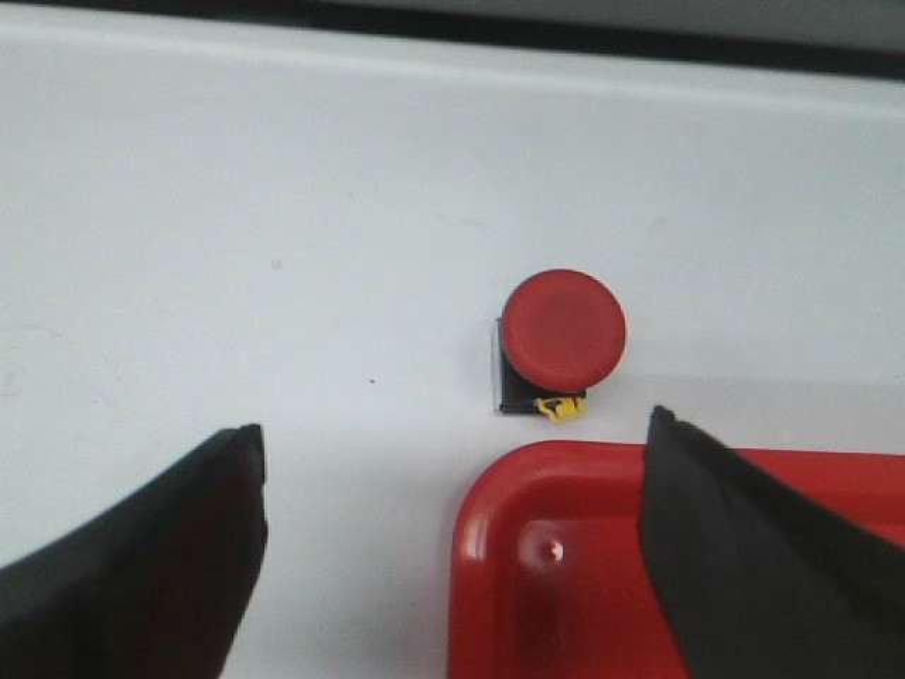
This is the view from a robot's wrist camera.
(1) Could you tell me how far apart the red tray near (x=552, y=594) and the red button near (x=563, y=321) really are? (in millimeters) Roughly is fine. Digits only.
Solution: 109
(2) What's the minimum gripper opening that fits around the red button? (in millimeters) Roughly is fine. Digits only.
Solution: 38
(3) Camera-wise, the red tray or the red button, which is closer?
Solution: red button
